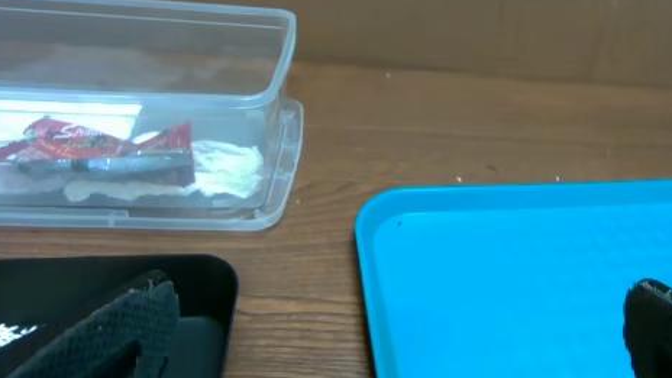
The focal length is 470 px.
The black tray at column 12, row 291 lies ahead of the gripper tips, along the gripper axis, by 11.2 centimetres.
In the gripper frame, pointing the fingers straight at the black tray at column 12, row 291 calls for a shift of 20.6 centimetres left and 11.1 centimetres down.
